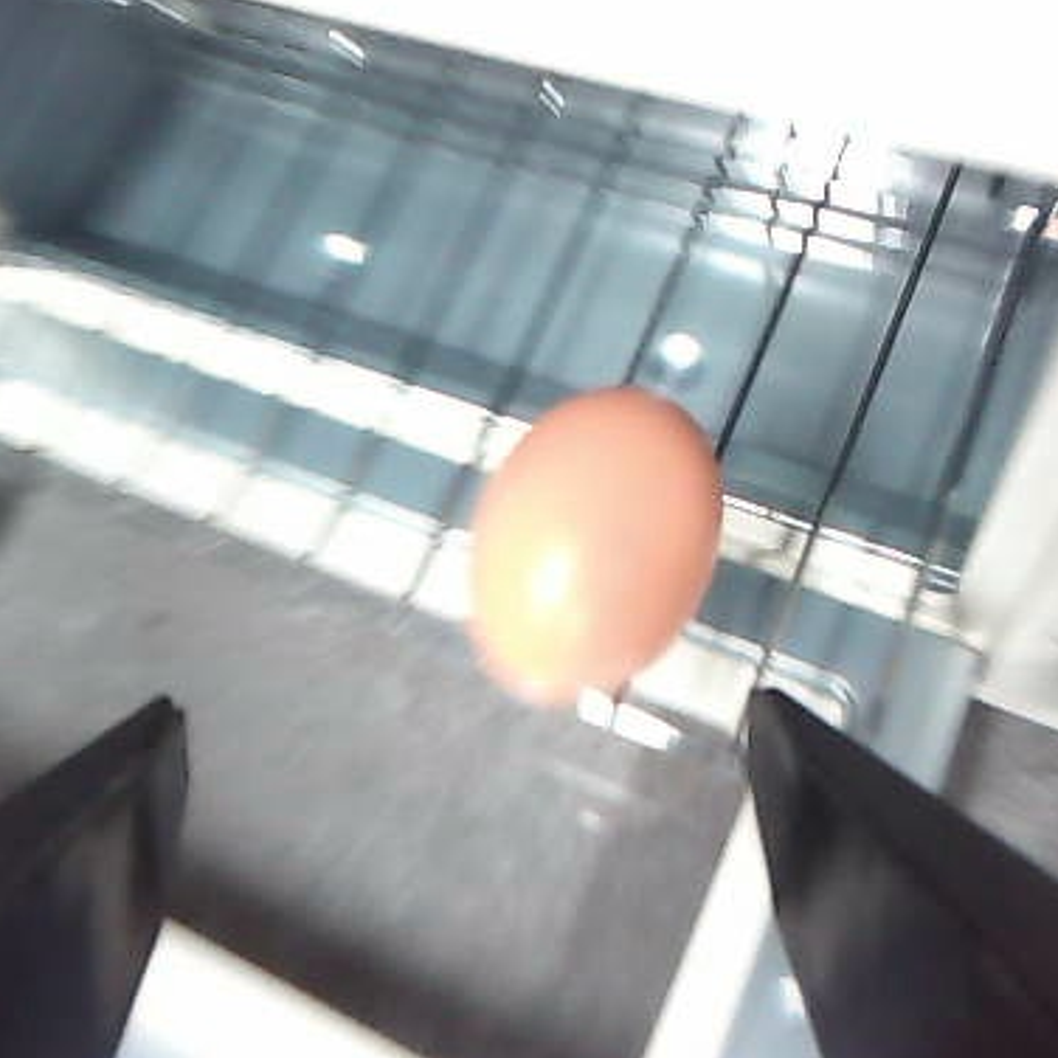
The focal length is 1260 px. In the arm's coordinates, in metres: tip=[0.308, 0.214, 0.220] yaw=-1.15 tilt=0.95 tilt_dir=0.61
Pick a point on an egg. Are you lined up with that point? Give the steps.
Egg: at (600, 510)
Where the gripper would land if it went straight down: (675, 1012)
Error right in the picture ≈ 0.002 m
Error up in the picture ≈ 0.073 m
Picture right, in the arm's axes = (cos(yaw), sin(yaw)) = (cos(-1.15), sin(-1.15)) = (0.408, -0.913)
Picture up, in the arm's axes = (-sin(yaw), cos(yaw)) = (0.913, 0.408)
Move = error right × picture right + error up × picture up = 0.002 × (0.408, -0.913) + 0.073 × (0.913, 0.408) = (0.067, 0.028) m
New position = tip + move = (0.308, 0.214) + (0.067, 0.028) = (0.375, 0.242) m
Length of the move = √(0.067² + 0.028²) = 0.073 m
Lined up (within 0.02 m)? 0.073 ≥ 0.02, so no
